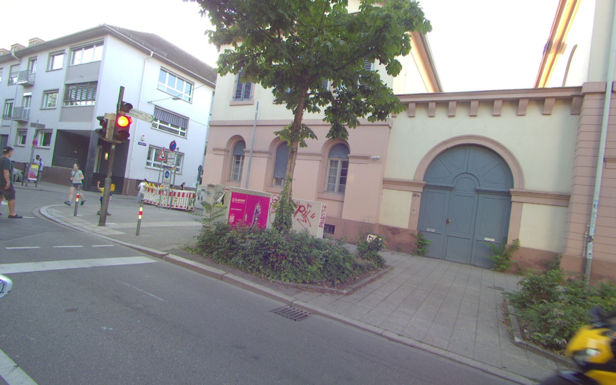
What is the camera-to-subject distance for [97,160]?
26.4m

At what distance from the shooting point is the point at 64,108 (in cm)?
2412

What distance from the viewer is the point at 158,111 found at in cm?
2547

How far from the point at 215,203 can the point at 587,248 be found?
32.9 ft

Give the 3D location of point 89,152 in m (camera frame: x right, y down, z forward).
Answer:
(-15.04, -3.19, 21.61)

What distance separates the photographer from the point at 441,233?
36.1 ft

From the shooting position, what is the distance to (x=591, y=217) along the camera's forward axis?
859cm

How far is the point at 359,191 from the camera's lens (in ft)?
39.1

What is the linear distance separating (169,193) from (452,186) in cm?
1420

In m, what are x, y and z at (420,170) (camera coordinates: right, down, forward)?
(3.95, -1.04, 11.31)

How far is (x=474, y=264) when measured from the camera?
10.4 metres

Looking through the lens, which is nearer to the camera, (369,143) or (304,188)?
(369,143)

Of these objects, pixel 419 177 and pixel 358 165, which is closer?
pixel 419 177

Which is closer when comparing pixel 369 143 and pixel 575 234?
pixel 575 234

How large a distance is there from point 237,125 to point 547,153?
12165 millimetres

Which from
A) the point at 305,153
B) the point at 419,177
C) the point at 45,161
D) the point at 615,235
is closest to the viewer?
the point at 615,235

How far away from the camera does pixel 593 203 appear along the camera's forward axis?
861 cm

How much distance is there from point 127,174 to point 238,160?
1173 centimetres

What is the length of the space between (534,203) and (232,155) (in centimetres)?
1248

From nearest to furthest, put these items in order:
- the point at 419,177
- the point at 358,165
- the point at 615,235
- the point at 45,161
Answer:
the point at 615,235 → the point at 419,177 → the point at 358,165 → the point at 45,161

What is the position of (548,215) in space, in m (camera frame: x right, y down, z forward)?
(7.11, 0.42, 9.42)

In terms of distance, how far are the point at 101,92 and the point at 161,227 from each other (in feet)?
55.2

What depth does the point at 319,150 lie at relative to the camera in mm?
12870
